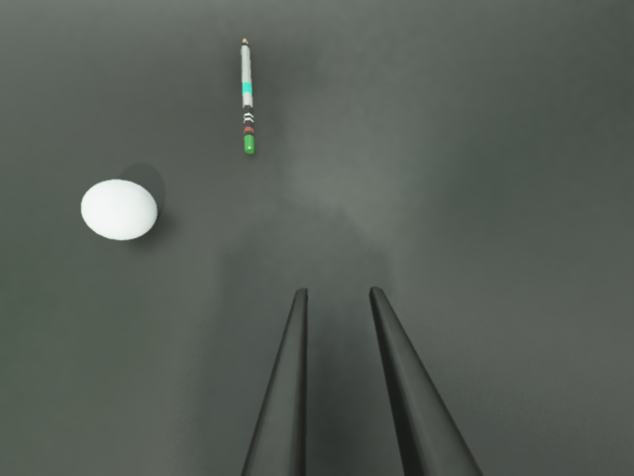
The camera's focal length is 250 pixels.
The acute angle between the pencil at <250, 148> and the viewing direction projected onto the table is 9 deg.
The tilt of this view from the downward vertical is 21 deg.
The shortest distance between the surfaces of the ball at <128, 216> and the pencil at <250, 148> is 0.077 m.
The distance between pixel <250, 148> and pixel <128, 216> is 0.099 m.
